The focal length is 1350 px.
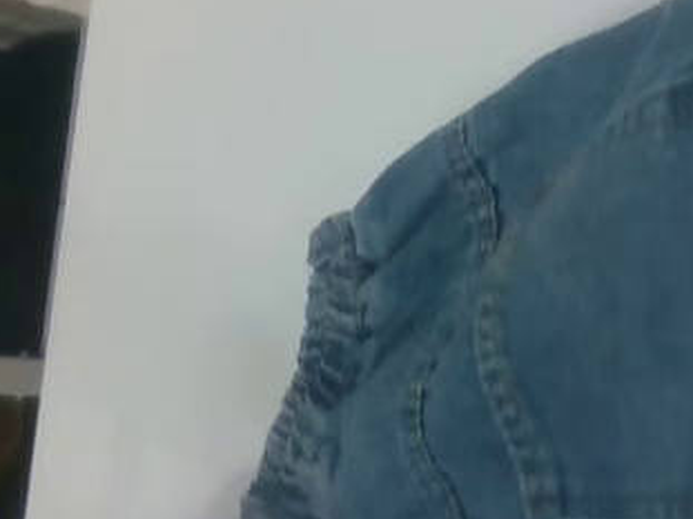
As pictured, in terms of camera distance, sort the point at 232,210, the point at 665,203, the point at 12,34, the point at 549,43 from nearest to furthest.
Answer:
the point at 665,203, the point at 549,43, the point at 232,210, the point at 12,34

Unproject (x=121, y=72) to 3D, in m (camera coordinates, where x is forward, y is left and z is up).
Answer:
(0.789, 0.126, 0.105)

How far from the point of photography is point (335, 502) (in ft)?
1.651

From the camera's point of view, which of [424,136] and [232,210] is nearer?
[424,136]

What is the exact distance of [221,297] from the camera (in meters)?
0.658

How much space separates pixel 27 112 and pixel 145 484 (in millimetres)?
1183

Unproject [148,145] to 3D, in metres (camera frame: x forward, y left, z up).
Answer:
(0.748, 0.106, 0.061)

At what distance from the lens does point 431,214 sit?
47.4cm

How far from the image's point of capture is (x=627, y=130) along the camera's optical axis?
0.382 metres

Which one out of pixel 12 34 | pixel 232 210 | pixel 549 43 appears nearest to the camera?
pixel 549 43

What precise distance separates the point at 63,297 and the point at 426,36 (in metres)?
0.383

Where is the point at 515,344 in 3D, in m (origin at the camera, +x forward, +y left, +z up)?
(0.413, -0.052, -0.026)

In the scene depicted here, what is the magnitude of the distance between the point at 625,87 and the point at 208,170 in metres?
0.327

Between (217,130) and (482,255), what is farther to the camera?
(217,130)

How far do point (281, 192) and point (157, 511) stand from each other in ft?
0.613

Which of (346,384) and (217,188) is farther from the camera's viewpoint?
(217,188)

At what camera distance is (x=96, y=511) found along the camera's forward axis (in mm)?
763

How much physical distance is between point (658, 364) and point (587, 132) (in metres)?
0.078

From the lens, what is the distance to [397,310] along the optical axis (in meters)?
0.490

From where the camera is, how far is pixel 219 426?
645mm

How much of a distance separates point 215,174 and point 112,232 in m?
0.127

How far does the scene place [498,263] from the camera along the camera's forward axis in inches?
16.93

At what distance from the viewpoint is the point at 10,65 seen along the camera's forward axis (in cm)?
180.2
